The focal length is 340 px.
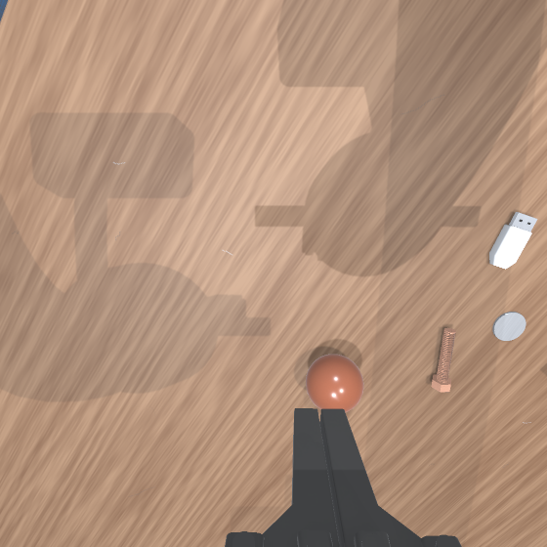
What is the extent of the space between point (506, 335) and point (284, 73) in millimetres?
235

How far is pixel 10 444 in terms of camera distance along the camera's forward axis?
0.269 meters

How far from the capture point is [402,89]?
7.66 inches

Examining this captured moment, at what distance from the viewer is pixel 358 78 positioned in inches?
7.57

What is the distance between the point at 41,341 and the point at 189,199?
15.1 cm

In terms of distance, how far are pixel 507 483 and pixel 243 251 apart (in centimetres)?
30.9

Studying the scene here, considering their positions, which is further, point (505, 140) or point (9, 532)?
point (9, 532)

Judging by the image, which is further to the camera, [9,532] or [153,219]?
[9,532]

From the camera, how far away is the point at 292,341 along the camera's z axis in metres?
0.245

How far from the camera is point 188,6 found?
0.180 m

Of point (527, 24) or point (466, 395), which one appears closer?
point (527, 24)

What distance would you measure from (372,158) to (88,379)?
0.254 metres

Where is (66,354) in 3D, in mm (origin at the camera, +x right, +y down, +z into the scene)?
(-150, 59, 244)

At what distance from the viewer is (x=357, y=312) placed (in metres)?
0.239

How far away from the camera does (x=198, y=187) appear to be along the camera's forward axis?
0.686 ft

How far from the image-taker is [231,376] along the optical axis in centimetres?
25.3

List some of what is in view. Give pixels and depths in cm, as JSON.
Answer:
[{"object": "coin", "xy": [509, 326], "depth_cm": 24.3}, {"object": "ball", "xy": [334, 383], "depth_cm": 21.5}, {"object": "bolt", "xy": [443, 362], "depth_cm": 24.3}, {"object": "plug", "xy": [512, 240], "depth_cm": 21.7}]

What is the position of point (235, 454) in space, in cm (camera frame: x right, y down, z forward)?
(-3.1, 15.0, 27.7)
